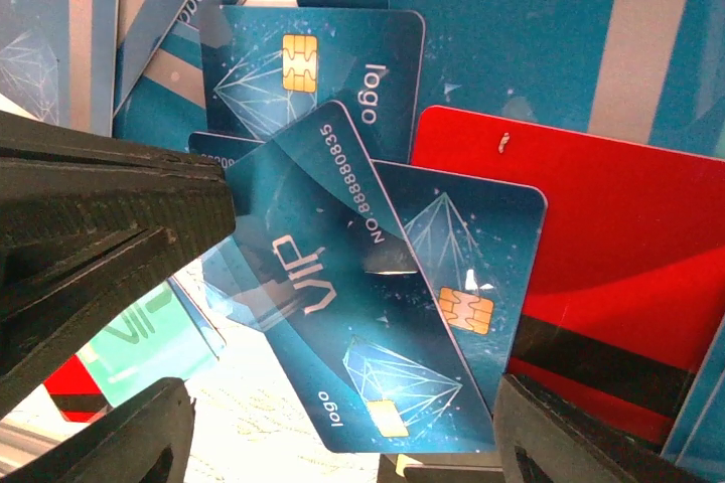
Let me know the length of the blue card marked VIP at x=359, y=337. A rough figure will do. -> approx. 9cm
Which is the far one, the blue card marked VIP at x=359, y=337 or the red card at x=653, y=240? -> the blue card marked VIP
